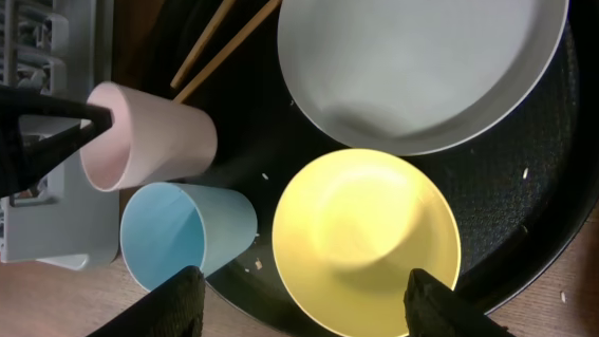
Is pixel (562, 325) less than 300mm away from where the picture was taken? yes
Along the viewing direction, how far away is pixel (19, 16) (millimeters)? 290mm
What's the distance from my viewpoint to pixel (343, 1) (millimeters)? 264mm
